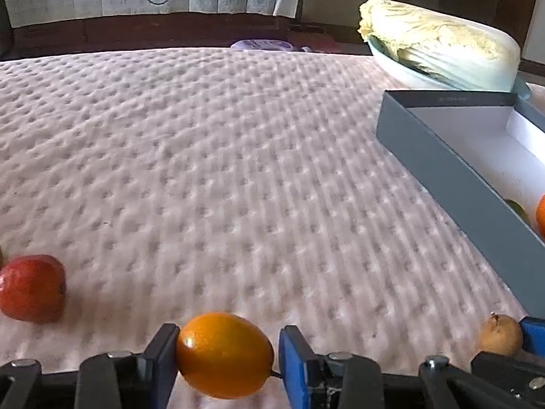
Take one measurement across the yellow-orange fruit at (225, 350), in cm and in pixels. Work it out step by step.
True size ≈ 2.9 cm
Edge pixels: (217, 398), (232, 314)
Size in the image = √((232 - 217)² + (398 - 314)²) = 85 px
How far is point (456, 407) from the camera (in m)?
0.072
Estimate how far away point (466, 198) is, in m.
0.245
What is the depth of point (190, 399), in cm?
17.1
